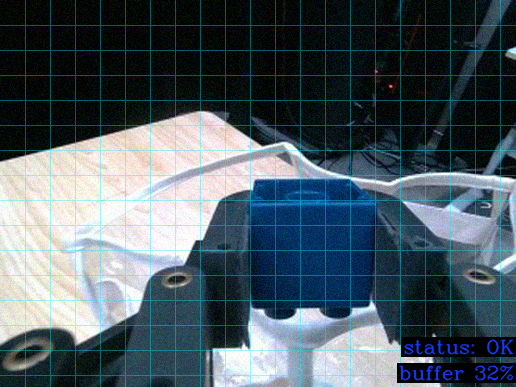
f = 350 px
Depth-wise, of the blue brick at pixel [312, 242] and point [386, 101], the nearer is the blue brick at pixel [312, 242].
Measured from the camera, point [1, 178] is 0.48 m away.
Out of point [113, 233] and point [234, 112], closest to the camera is point [113, 233].
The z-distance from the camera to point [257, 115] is 1.85 m.
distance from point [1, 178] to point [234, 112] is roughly 1.34 m
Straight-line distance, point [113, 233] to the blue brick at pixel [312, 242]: 0.39 m.
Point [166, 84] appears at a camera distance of 1.54 m.
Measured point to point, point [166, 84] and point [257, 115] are 0.50 m apart.
